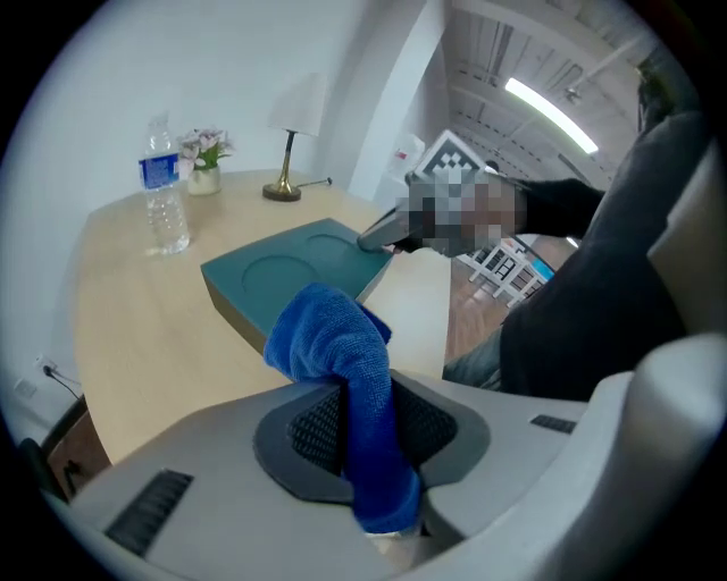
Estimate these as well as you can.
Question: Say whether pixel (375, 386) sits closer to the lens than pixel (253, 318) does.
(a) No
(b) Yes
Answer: (b)

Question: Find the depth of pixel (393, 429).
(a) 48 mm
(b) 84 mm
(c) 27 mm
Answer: (b)

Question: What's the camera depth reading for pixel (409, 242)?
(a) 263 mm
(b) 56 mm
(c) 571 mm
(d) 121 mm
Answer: (a)

